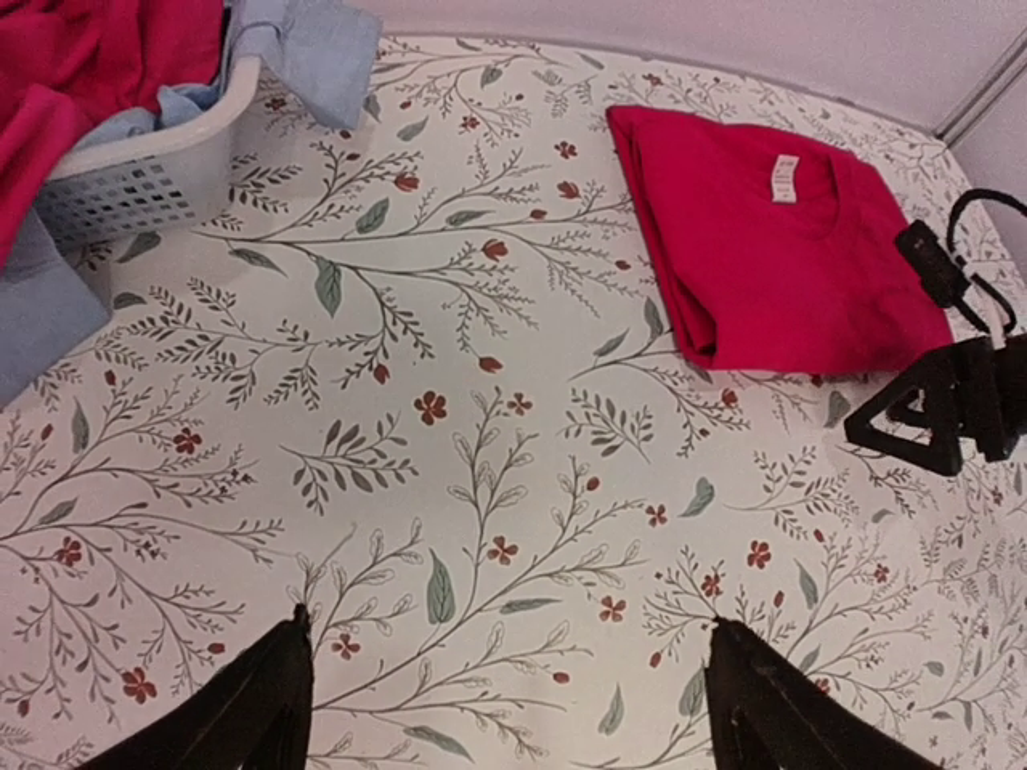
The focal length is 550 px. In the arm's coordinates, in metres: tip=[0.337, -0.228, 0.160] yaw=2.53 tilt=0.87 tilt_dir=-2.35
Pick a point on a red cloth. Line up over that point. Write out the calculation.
Red cloth: at (775, 287)
Going straight down, the gripper lands at: (444, 622)
Error right in the image ≈ 0.205 m
Error up in the image ≈ 0.196 m
Image right, in the arm's axes = (cos(yaw), sin(yaw)) = (cos(2.53), sin(2.53)) = (-0.819, 0.574)
Image up, in the arm's axes = (-sin(yaw), cos(yaw)) = (-0.574, -0.819)
Move = error right × image right + error up × image up = 0.205 × (-0.819, 0.574) + 0.196 × (-0.574, -0.819) = (-0.280, -0.043) m
New position = tip + move = (0.337, -0.228) + (-0.280, -0.043) = (0.057, -0.271) m
Distance to move = √((-0.280)² + (-0.043)²) = 0.283 m
Lined up to begin with (within 0.02 m)? 0.283 ≥ 0.02, so no
